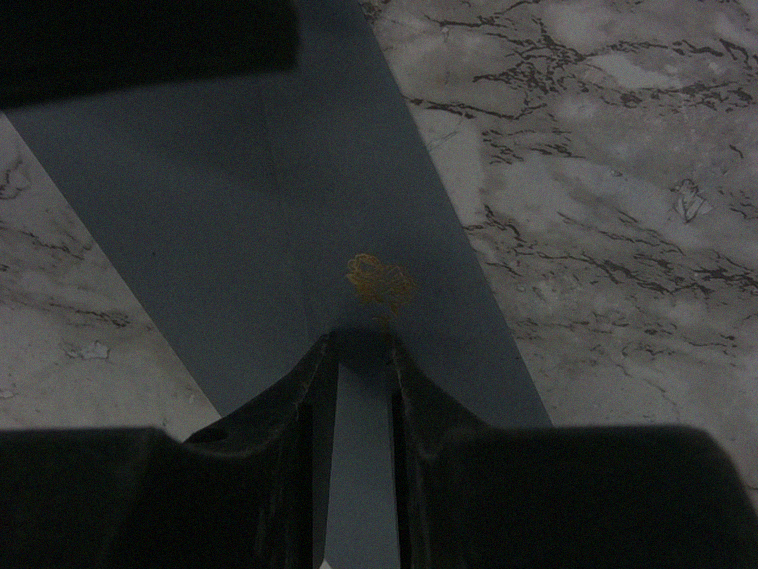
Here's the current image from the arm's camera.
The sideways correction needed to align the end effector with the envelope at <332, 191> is 0.9 cm left.
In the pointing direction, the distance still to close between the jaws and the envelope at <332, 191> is 2.8 cm.
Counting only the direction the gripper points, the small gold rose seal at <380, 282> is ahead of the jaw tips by 1.4 cm.
